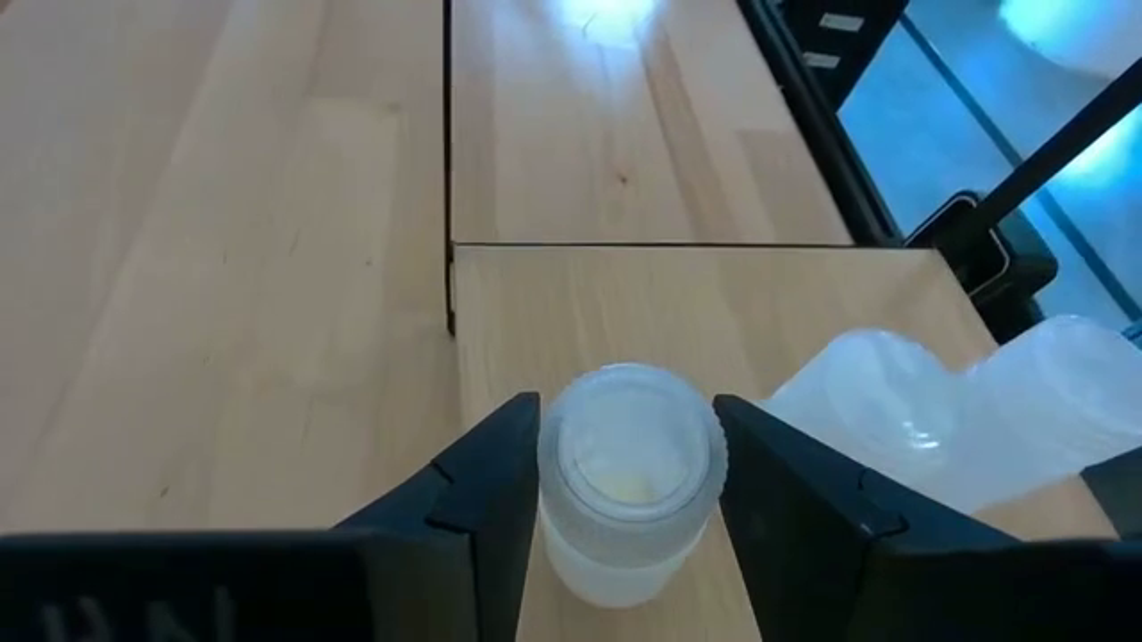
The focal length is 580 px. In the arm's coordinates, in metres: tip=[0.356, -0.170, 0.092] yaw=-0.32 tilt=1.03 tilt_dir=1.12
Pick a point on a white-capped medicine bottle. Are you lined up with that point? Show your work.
White-capped medicine bottle: at (623, 473)
Spot straight below the gripper: (629, 426)
Offset right in the image ~ -0.004 m
Offset up in the image ~ -0.013 m
Image right, in the arm's axes = (cos(yaw), sin(yaw)) = (cos(-0.32), sin(-0.32)) = (0.949, -0.315)
Image up, in the arm's axes = (-sin(yaw), cos(yaw)) = (0.315, 0.949)
Move = offset right * image right + offset up * image up = -0.004 * (0.949, -0.315) + (-0.013) * (0.315, 0.949) = (-0.008, -0.011) m
Goal = tip + move = (0.356, -0.170) + (-0.008, -0.011) = (0.348, -0.181) m
Length of the move = sqrt((-0.008)**2 + (-0.011)**2) = 0.014 m
Lined up (within 0.02 m)? 0.014 < 0.02, so yes
